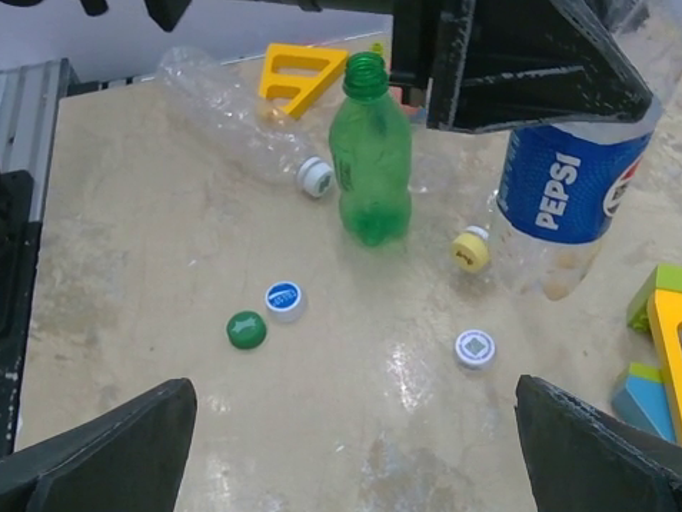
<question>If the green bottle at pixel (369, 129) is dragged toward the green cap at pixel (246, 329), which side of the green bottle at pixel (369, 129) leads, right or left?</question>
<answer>left</answer>
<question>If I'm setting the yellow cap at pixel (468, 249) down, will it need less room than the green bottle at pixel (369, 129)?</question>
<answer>yes</answer>
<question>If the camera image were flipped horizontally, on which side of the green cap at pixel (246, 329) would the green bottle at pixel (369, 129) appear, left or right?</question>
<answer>left</answer>
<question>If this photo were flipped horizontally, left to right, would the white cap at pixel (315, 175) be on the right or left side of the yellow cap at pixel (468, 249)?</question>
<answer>right</answer>
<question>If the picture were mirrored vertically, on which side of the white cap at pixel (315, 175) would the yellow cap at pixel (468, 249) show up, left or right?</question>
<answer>right</answer>
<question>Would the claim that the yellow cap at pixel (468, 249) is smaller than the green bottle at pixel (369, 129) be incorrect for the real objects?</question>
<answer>no</answer>
